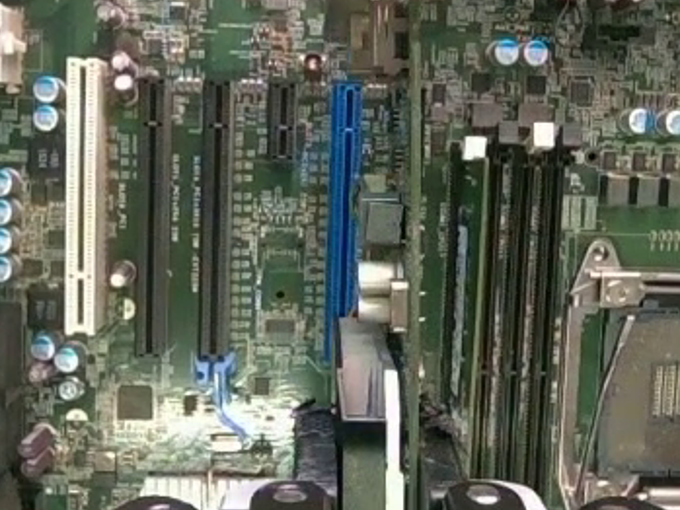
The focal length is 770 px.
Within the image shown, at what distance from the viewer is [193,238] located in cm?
25.0

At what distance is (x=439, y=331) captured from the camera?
260mm

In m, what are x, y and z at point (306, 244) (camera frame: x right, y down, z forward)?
(-0.011, -0.004, 0.254)

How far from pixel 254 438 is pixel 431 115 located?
0.12m

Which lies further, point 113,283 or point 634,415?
point 634,415

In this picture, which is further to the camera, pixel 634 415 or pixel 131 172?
pixel 634 415

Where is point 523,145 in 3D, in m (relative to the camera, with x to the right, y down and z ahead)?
(0.059, -0.035, 0.245)

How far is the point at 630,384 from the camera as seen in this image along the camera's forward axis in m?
0.27

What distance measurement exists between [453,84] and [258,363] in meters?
0.11

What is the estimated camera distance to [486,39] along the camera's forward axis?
9.73 inches

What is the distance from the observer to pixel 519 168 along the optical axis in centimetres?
24.8

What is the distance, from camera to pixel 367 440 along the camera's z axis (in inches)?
5.23

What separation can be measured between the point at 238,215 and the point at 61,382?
81 millimetres

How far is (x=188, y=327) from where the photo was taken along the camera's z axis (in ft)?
0.84

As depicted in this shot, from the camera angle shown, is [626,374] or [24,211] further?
[626,374]

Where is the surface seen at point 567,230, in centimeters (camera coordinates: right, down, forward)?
(7.6, -0.8, 25.8)

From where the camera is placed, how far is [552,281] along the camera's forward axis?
0.26m

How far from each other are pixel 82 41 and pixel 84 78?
0.02m

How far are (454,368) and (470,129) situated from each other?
0.08 metres

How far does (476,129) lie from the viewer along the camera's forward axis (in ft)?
0.82

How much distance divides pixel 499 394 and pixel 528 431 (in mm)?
17
